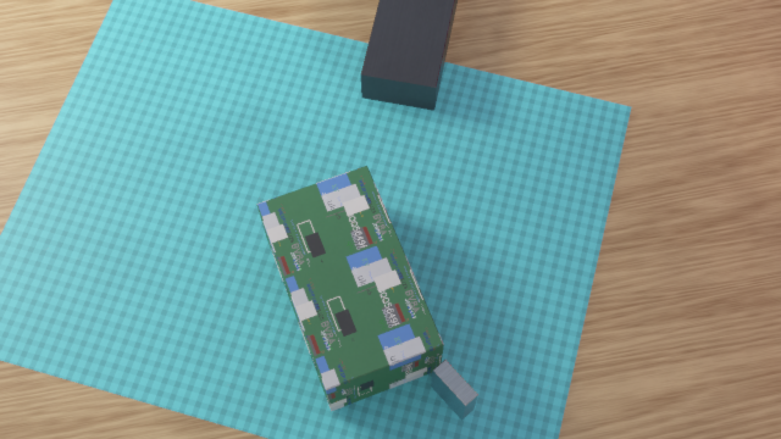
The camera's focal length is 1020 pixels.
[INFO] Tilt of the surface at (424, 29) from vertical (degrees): 90
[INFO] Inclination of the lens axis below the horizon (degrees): 66
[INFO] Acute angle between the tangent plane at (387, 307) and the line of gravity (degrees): 90
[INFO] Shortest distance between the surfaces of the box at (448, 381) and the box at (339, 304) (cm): 0.6
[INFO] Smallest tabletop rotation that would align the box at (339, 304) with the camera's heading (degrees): 21
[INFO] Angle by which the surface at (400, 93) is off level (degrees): 90
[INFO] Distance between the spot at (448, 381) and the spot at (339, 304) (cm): 11.0
